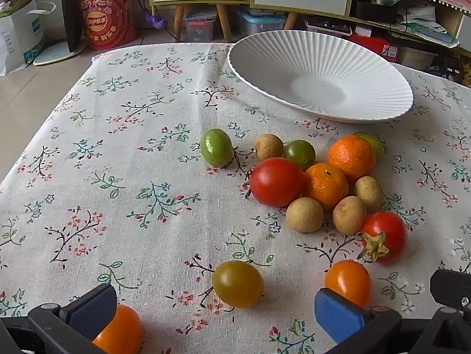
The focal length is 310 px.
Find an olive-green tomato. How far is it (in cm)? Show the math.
Location: (216, 149)
Edge pixels: (202, 155), (231, 141)
Size in pixels = sqrt((231 - 202)^2 + (155 - 141)^2) = 32 px
True size ≈ 2.6 cm
Depth = focal length * true size / size in pixels = 310 * 2.6 / 32 = 25.2 cm
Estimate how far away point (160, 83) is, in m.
0.346
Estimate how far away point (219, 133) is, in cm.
25.1
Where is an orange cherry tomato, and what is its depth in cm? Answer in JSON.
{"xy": [119, 339], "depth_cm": 15.6}
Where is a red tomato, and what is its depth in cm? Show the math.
Location: (277, 181)
Edge pixels: (253, 170), (299, 193)
Size in pixels = sqrt((299 - 253)^2 + (193 - 170)^2) = 51 px
True size ≈ 3.7 cm
Depth = focal length * true size / size in pixels = 310 * 3.7 / 51 = 22.5 cm
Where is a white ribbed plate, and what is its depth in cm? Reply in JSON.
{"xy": [311, 72], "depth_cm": 33.9}
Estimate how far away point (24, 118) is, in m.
0.903
